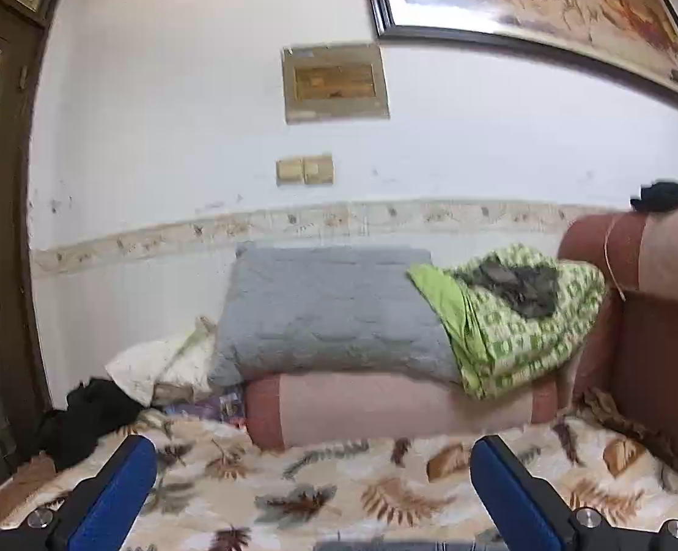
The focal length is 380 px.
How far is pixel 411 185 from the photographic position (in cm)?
111.5

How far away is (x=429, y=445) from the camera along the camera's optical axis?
2.474 feet

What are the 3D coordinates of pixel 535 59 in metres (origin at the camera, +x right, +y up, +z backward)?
(0.739, 0.836, -1.098)

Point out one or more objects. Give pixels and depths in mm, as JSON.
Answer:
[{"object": "pink bolster", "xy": [398, 409], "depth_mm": 812}, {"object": "green quilt", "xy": [514, 320], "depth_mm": 771}, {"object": "grey pillow", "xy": [330, 313], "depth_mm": 871}]

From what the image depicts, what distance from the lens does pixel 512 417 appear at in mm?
795

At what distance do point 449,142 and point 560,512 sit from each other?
3.915ft

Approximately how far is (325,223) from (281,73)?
541 mm

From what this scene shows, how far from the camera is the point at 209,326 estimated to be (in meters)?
0.989

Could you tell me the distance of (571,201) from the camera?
111.4 cm

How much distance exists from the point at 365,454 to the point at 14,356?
1.203m

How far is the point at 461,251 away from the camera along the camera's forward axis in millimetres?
1113

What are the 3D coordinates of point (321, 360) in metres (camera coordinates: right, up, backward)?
(-0.038, -0.193, -0.839)

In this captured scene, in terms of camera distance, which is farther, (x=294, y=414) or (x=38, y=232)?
(x=38, y=232)

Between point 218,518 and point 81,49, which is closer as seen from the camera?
point 218,518

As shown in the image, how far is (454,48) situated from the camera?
3.609ft

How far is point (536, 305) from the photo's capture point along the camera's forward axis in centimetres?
79.1

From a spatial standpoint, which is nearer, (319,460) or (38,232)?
(319,460)

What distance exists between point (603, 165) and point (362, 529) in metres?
1.415
